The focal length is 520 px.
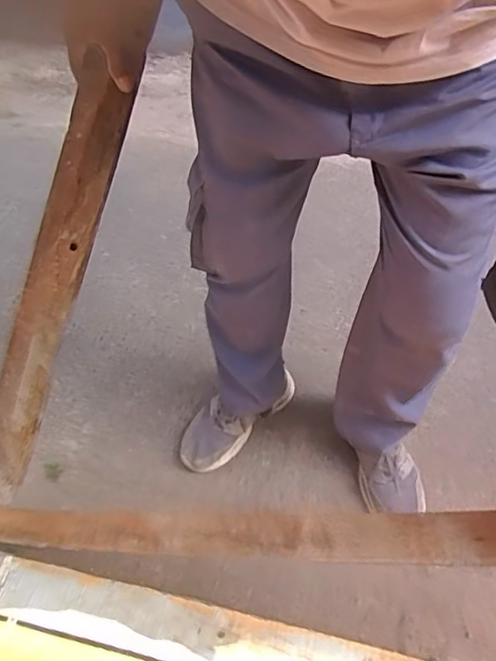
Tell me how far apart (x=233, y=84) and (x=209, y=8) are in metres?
0.08

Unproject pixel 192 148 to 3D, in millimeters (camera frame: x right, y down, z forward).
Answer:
(-184, -600, 1654)

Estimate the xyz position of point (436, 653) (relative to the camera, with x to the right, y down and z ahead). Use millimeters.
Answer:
(308, 526, 893)

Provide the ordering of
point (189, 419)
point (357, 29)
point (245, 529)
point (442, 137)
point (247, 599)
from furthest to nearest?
point (189, 419) → point (247, 599) → point (245, 529) → point (442, 137) → point (357, 29)

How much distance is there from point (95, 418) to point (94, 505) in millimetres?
199

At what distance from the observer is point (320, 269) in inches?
53.38

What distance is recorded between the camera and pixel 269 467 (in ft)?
3.49

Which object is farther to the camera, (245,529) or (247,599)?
(247,599)

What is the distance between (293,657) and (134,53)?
0.92 metres

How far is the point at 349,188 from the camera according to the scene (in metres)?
1.49

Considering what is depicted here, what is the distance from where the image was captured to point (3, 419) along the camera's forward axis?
70.8cm

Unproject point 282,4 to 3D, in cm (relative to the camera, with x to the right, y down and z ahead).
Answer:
(3.2, -30.7, 47.2)

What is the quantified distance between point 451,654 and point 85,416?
798 mm

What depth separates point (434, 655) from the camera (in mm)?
892

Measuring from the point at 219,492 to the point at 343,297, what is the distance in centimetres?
55.0

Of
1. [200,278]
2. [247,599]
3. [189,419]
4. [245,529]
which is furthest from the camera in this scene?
[200,278]

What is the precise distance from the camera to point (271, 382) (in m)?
0.95

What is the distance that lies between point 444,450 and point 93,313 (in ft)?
2.76

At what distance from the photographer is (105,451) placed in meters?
1.07

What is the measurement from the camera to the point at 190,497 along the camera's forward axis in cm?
103.5

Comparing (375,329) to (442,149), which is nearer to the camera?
(442,149)

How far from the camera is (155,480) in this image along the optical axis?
101.7 centimetres
